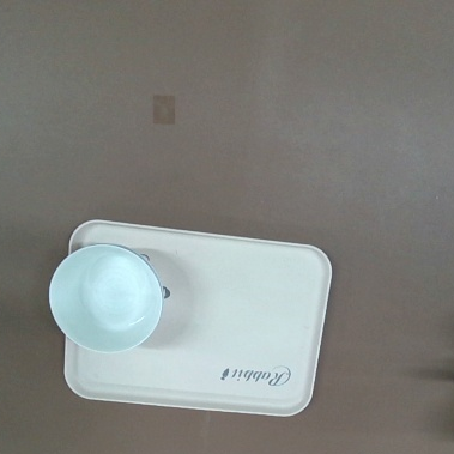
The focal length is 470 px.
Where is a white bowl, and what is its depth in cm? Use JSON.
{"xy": [104, 292], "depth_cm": 53.3}
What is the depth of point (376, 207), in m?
0.55
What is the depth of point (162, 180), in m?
0.53
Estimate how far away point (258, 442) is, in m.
0.61
